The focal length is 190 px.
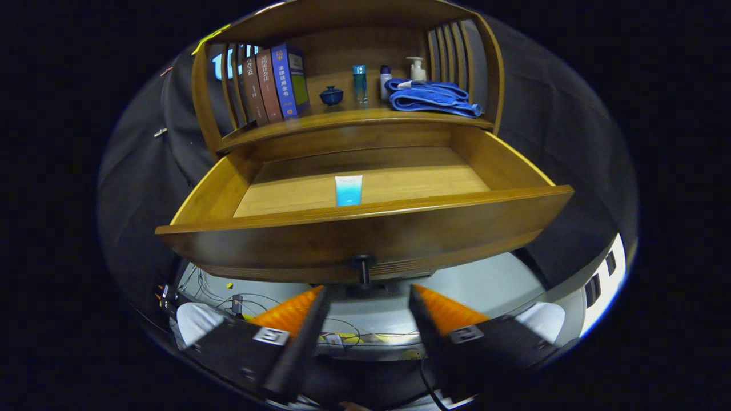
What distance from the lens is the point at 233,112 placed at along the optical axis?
27.7 centimetres

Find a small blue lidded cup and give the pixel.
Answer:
(331,95)

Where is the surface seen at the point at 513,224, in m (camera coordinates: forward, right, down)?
(0.148, 0.147, 0.013)

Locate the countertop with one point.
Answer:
[354,118]

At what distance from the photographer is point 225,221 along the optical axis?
4.77 inches

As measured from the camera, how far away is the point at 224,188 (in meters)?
0.254

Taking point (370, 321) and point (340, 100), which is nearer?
point (340, 100)

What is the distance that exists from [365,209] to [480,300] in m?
0.951

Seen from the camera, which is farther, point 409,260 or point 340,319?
point 340,319

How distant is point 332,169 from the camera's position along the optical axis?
0.361m

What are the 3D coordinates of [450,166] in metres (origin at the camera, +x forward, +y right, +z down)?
(0.357, 0.170, -0.113)

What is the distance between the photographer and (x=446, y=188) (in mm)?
306

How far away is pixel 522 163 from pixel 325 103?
0.480 m

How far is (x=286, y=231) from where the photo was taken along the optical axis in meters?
0.121

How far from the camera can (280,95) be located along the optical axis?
32.0 cm

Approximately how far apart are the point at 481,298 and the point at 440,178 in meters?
0.809

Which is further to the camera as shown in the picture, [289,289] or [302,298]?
[289,289]

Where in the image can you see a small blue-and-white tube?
[348, 190]

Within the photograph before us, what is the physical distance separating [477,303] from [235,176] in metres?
1.072

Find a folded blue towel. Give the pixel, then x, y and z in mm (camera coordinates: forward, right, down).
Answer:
(431, 98), at (260, 111, -235)

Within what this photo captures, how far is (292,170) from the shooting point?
0.371 m

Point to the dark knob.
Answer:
[362, 267]
